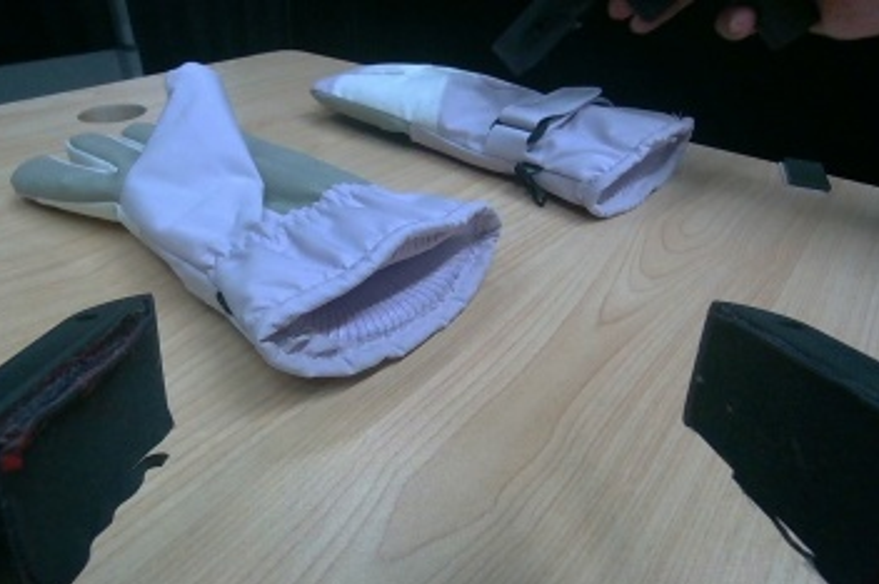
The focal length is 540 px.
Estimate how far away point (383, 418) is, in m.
0.17
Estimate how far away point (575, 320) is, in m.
0.22
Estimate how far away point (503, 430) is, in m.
0.17
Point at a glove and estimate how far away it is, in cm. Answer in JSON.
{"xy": [590, 150], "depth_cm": 28.6}
